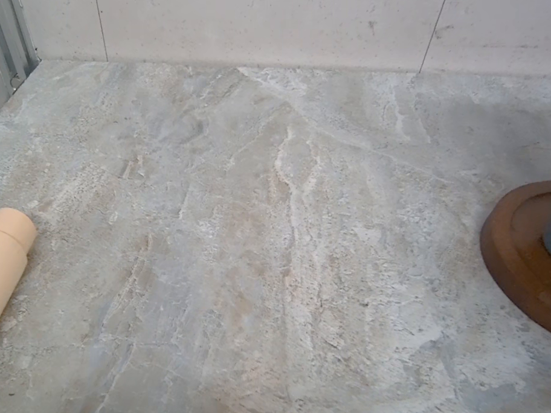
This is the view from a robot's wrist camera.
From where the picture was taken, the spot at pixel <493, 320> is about 0.220 m away.
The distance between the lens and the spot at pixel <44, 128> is 0.307 m.
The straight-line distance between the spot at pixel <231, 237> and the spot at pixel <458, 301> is 0.122 m.
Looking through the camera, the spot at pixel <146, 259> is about 0.224 m away.
